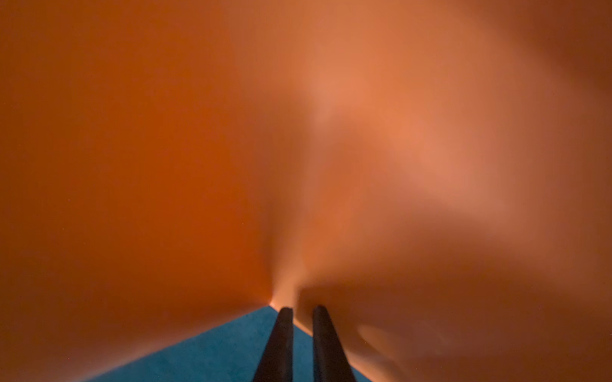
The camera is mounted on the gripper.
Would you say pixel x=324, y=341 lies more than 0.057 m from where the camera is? Yes.
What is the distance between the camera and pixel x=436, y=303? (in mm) Approximately 93 mm.
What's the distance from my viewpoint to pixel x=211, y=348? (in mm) Approximately 130 mm.
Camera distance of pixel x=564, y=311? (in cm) Approximately 8.5 cm.
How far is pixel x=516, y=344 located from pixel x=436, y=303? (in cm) Approximately 2.7 cm.
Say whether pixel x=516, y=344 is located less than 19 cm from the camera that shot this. Yes.
